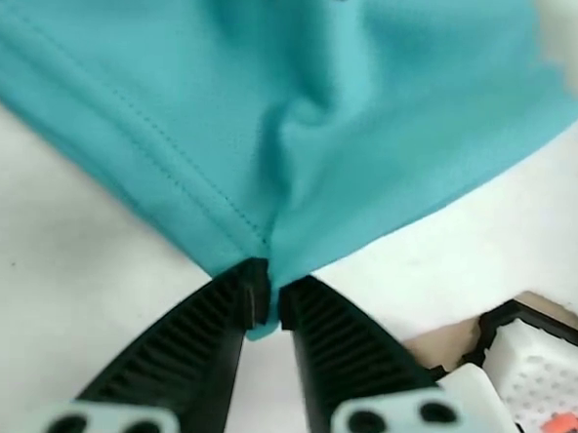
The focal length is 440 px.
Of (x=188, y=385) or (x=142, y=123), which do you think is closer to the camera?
(x=188, y=385)

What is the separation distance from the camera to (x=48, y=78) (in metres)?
0.11

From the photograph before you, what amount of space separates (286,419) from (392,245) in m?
0.10

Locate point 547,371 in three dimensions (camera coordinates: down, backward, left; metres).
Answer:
(0.065, -0.187, -0.108)

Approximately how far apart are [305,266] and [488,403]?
0.327 ft

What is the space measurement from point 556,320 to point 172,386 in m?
0.18

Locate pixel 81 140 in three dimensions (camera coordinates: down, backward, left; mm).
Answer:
(-20, -117, 55)

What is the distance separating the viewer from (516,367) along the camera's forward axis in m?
0.18

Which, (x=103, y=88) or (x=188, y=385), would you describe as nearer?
(x=188, y=385)

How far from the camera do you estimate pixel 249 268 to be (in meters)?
0.12

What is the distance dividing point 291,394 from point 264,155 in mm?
119

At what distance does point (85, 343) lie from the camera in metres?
0.17

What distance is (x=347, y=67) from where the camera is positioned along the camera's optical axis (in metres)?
0.11

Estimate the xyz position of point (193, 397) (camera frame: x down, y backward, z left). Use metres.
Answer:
(0.033, -0.081, 0.017)

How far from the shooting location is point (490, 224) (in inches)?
6.26

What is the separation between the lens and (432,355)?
0.654ft

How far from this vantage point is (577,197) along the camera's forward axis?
15.8 cm

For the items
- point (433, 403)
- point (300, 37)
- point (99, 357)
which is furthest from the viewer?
point (99, 357)

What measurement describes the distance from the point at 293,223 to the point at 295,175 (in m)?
0.01

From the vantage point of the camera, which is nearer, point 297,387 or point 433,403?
point 433,403

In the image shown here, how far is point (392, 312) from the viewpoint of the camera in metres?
0.18

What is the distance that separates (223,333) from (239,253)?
0.126 feet

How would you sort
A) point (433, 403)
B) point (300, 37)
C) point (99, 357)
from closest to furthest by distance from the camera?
point (433, 403) < point (300, 37) < point (99, 357)
